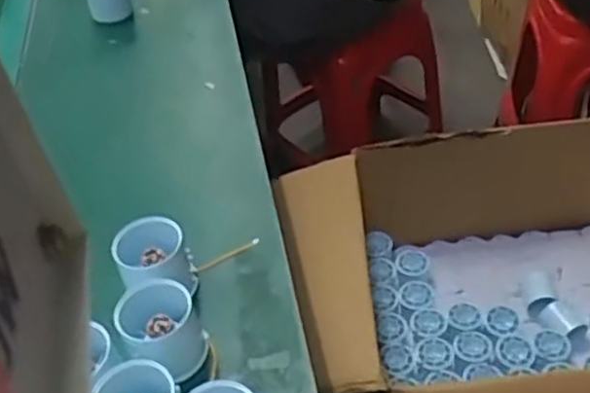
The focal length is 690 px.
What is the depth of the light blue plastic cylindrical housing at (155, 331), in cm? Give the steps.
Opposite edges: (140, 283), (188, 380)
Physical size ≈ 7.3 cm
Size in pixels = √((188 - 140)² + (380 - 283)²) = 108 px
Distance = focal length × physical size / size in pixels = 690 × 7.3 / 108 = 46.6 cm
